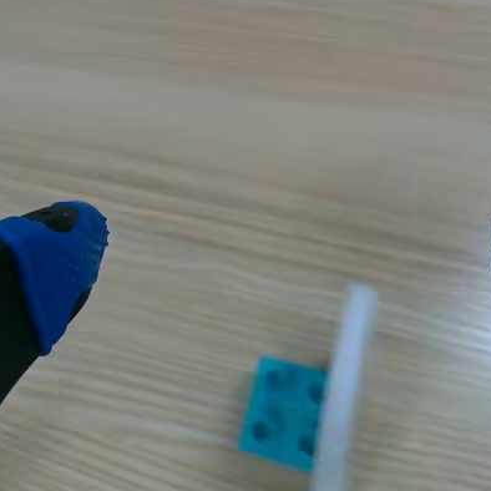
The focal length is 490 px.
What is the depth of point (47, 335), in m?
0.093
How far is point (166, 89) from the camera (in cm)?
27.0
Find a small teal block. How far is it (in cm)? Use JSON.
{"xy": [283, 409], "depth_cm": 16.6}
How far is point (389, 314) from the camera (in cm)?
19.8
